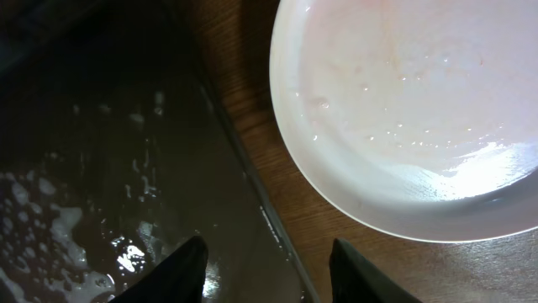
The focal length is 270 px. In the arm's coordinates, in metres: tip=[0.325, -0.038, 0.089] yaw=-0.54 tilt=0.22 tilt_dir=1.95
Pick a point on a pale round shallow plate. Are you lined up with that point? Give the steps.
Pale round shallow plate: at (490, 215)
Where the gripper would land: (292, 159)
Offset right in the image ≈ 0.119 m
Offset up in the image ≈ -0.022 m
Image right, in the arm's axes = (cos(yaw), sin(yaw)) = (cos(-0.54), sin(-0.54)) = (0.858, -0.514)
Image up, in the arm's axes = (-sin(yaw), cos(yaw)) = (0.514, 0.858)
Move = offset right * image right + offset up * image up = 0.119 * (0.858, -0.514) + (-0.022) * (0.514, 0.858) = (0.091, -0.080) m
Target = tip + move = (0.325, -0.038) + (0.091, -0.080) = (0.416, -0.118) m
Length of the move = sqrt(0.091^2 + (-0.080)^2) = 0.121 m
Lined up (within 0.02 m)? 0.121 >= 0.02, so no
